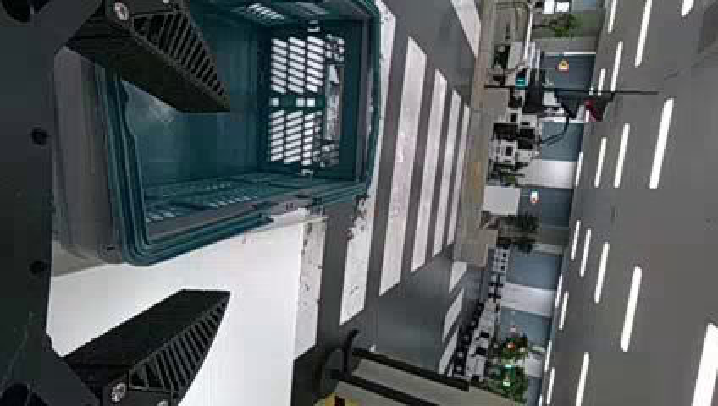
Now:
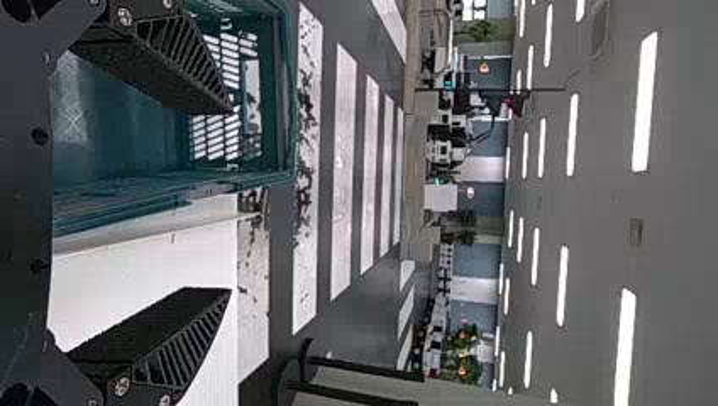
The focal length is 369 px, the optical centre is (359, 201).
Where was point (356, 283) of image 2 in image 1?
[406, 280]
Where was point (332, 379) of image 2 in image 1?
[373, 374]
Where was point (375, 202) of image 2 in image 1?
[432, 199]
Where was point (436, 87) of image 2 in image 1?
[507, 84]
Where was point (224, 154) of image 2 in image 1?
[300, 159]
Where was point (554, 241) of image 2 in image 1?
[625, 258]
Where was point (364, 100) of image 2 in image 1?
[431, 95]
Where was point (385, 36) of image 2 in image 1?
[458, 29]
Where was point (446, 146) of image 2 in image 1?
[512, 147]
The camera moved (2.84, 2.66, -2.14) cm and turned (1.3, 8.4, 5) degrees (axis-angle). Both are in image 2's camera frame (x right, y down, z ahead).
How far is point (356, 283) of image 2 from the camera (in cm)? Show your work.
Match in image 1: (406, 280)
Lens distortion: small
Corrected for the turn = (406, 280) rotated by (-1.3, -8.4, -5) degrees = (359, 286)
Disparity in x = 359 − 356 = 3 px, too small to triangulate
Depth by eye ≈ 399.9 cm
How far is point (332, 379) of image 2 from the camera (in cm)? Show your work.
Match in image 1: (373, 374)
Lens distortion: small
Corrected for the turn = (373, 374) rotated by (-1.3, -8.4, -5) degrees = (334, 385)
Disparity in y = 385 − 379 = 6 px, too small to triangulate
Depth by eye ≈ 297.2 cm
